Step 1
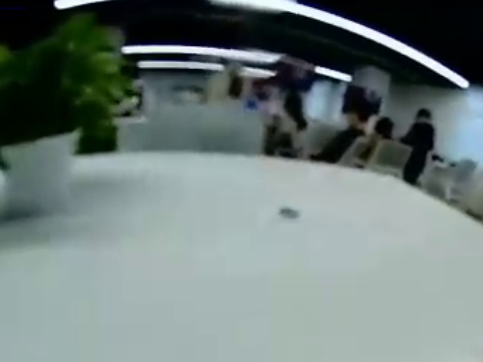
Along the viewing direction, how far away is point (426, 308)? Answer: 257 mm.
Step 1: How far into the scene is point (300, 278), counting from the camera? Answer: 301 mm.
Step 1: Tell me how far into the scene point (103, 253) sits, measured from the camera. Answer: 318 mm.
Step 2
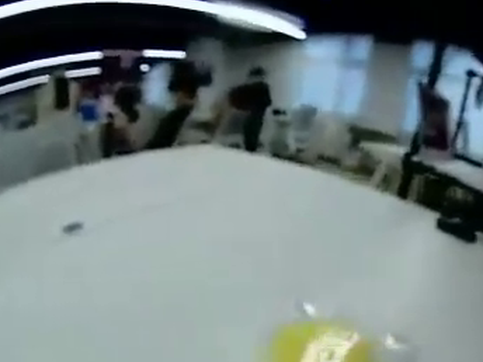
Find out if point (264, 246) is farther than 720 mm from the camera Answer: Nope.
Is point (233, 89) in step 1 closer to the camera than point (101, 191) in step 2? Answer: Nope.
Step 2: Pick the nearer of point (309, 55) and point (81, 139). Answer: Point (81, 139).
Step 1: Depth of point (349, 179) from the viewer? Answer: 895 mm.
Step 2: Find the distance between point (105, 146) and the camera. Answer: 2813 mm.
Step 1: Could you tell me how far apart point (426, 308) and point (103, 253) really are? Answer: 382 mm.
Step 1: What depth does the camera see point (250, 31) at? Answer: 5133 mm.
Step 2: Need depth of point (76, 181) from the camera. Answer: 717 mm.
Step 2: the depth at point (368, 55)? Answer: 4111 mm.
